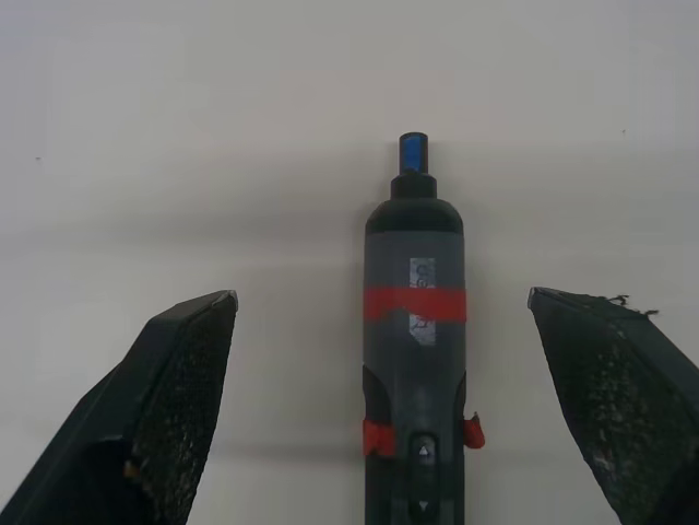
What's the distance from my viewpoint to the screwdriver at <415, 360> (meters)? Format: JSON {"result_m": 0.127}
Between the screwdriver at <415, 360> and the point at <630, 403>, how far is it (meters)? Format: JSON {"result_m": 0.066}
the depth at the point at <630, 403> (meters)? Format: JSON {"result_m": 0.067}
